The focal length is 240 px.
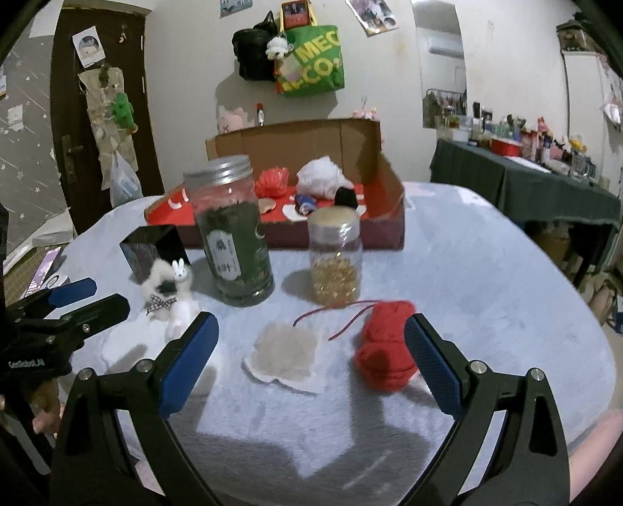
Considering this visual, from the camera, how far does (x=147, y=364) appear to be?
64mm

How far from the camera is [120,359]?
152 mm

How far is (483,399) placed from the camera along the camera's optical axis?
0.048 meters

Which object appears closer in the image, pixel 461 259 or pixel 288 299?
pixel 288 299

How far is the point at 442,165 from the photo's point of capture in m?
1.096

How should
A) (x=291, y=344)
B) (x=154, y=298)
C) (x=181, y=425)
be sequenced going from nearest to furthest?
(x=181, y=425) < (x=291, y=344) < (x=154, y=298)

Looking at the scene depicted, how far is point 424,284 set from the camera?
0.215 meters

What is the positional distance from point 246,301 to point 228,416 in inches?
4.22

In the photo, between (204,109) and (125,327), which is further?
(204,109)

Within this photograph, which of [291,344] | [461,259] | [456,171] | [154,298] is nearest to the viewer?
[291,344]

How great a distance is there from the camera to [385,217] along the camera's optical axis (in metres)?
0.240

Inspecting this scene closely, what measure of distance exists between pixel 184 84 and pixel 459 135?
167.2 centimetres

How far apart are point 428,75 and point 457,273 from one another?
1314mm

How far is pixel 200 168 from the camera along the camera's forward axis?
163mm

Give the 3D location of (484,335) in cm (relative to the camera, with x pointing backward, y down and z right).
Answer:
(-15.0, 6.8, 14.1)

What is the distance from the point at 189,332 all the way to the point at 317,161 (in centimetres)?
37.0

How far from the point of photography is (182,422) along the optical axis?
0.114 metres

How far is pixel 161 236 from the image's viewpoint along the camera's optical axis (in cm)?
21.3

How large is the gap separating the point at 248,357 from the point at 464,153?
1.112 metres

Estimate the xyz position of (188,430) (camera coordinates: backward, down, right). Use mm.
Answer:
(-109, 116, -80)

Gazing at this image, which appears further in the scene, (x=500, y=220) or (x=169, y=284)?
(x=500, y=220)

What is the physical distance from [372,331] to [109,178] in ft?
4.838

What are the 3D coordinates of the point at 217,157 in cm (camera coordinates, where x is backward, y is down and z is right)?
(-48.7, -21.7, -21.3)
